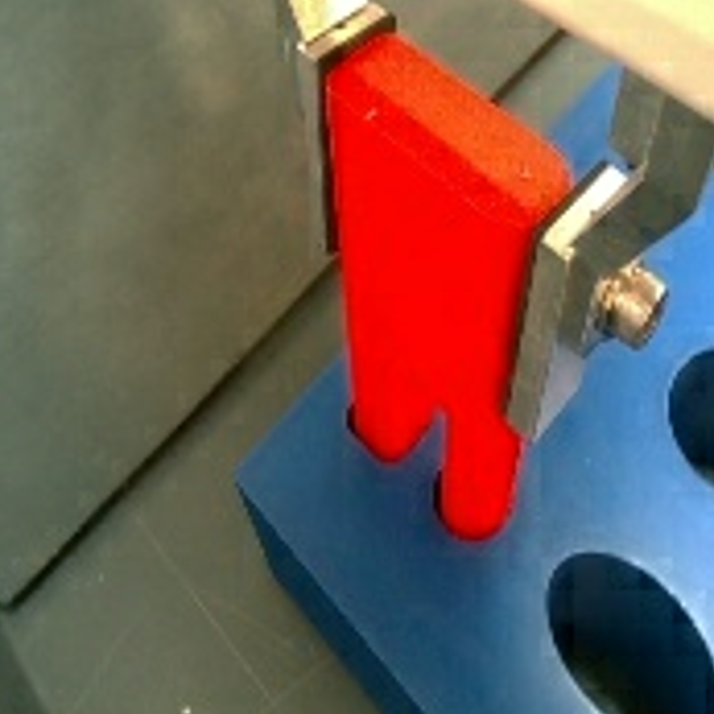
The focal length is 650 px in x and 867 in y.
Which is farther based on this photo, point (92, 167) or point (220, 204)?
point (220, 204)

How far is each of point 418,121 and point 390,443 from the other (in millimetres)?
79

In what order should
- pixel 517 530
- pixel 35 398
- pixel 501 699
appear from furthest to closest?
pixel 35 398, pixel 517 530, pixel 501 699

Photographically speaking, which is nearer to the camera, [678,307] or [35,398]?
[678,307]

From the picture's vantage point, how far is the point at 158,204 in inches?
10.33

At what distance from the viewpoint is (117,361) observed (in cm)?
25.2

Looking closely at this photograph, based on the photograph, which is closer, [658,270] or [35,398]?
[658,270]

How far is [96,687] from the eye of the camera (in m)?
0.217

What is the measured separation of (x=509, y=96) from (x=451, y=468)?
23.7 cm

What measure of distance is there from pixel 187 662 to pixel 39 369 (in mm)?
96

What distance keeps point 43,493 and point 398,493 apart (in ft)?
0.449

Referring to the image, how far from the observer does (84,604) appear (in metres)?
0.234

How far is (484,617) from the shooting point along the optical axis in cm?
16.1

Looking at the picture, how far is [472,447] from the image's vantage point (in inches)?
5.74

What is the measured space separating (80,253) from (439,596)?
0.167 meters

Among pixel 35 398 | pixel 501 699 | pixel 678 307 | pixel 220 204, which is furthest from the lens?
pixel 220 204

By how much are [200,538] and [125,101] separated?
0.128 meters

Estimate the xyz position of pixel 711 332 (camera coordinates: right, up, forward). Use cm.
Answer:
(11.1, 0.6, 19.6)

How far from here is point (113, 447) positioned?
9.80 inches

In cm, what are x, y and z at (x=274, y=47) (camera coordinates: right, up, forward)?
(-3.5, 9.9, 28.7)

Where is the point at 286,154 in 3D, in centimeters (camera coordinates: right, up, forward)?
(-3.0, 6.5, 28.8)

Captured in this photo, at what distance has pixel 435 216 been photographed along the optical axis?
0.121 meters

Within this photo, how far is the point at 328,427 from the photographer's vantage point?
0.198 meters
